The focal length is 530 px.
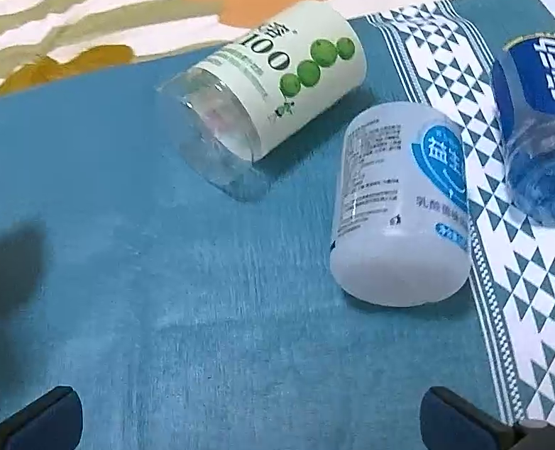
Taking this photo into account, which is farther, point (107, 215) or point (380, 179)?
point (107, 215)

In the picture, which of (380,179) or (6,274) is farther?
(6,274)

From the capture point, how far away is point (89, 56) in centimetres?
69.7

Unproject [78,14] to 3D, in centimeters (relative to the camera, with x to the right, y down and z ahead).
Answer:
(-31.2, -34.4, 76.0)

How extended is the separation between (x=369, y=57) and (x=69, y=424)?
0.299m

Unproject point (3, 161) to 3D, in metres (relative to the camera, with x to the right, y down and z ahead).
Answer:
(-0.190, -0.048, 0.334)

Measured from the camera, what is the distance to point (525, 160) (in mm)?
227

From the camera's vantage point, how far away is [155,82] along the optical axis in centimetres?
35.5

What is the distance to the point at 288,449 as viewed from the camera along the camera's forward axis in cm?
21.1

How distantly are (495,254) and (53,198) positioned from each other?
256 millimetres

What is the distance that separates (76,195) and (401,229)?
20.1cm

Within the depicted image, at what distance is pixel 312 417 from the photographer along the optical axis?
0.218 meters

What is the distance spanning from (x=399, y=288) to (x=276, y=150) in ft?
0.396

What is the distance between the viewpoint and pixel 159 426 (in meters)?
0.222

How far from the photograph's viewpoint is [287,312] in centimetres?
24.7

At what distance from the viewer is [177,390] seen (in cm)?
23.1

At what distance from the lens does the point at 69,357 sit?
0.247m

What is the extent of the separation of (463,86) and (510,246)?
0.392 ft

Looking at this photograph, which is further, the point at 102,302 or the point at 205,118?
the point at 205,118

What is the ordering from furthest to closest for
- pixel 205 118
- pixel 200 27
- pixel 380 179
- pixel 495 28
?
pixel 200 27 > pixel 495 28 > pixel 205 118 > pixel 380 179

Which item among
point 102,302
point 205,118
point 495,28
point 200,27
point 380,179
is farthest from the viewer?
point 200,27

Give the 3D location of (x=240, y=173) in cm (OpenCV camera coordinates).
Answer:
(-2.0, -2.9, 29.4)

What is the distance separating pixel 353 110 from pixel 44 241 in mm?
199
